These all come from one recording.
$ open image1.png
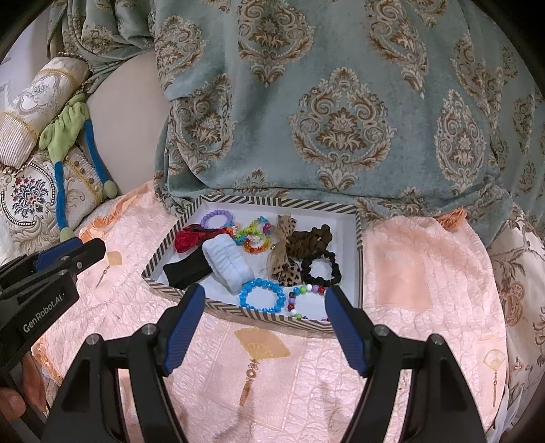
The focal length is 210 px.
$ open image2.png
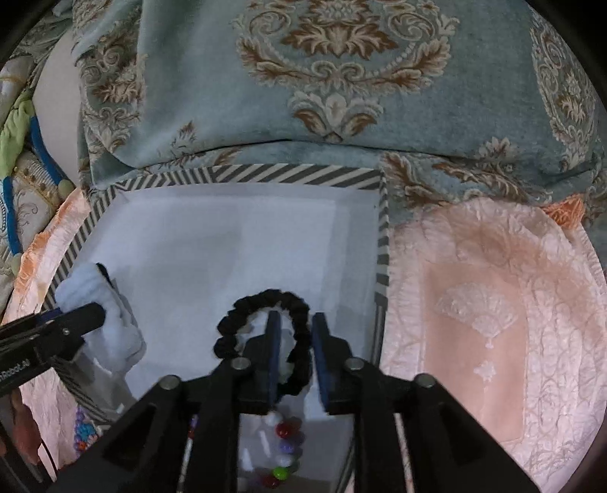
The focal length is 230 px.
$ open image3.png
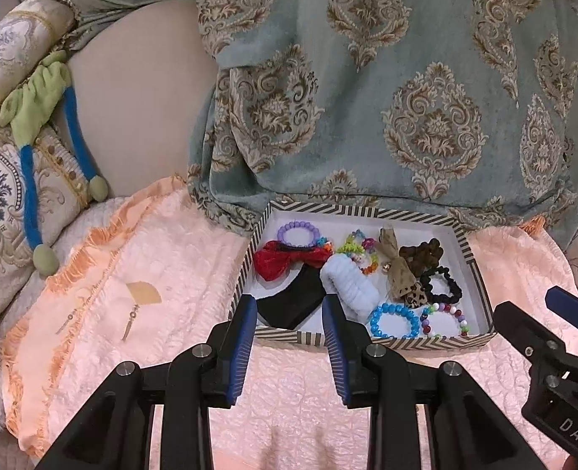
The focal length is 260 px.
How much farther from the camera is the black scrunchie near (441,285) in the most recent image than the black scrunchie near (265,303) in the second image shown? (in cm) 18.2cm
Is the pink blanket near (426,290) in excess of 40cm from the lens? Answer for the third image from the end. no
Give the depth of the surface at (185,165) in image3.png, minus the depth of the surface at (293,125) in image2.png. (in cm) 37.7cm
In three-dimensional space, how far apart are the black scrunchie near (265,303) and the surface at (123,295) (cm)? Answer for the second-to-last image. around 14.4cm
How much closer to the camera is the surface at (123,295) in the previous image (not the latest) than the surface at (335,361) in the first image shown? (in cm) 3.2cm
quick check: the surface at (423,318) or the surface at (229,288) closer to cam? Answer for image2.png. the surface at (423,318)
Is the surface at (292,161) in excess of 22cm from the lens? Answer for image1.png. yes
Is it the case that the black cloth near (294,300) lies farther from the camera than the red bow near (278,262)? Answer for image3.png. no
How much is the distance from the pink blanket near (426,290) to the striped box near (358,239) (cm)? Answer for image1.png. around 14.6cm
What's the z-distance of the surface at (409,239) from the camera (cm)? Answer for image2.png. around 16.2cm
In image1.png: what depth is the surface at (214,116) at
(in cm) around 43.7cm
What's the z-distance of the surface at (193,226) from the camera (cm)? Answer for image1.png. around 38.6cm
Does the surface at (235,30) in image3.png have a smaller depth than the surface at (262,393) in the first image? no
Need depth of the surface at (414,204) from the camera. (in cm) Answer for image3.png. around 42.9cm
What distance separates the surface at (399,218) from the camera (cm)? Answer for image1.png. around 33.1cm
